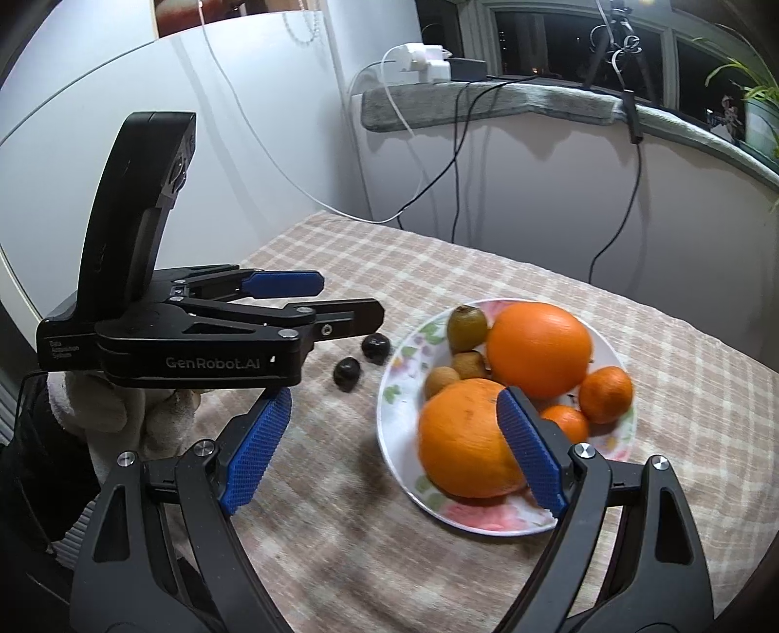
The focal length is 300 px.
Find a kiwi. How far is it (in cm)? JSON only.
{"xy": [469, 363], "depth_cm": 20.2}
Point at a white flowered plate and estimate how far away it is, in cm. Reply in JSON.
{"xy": [515, 515], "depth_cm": 12.4}
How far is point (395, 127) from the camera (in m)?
0.454
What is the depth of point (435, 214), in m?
0.540
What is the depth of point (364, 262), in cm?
36.5
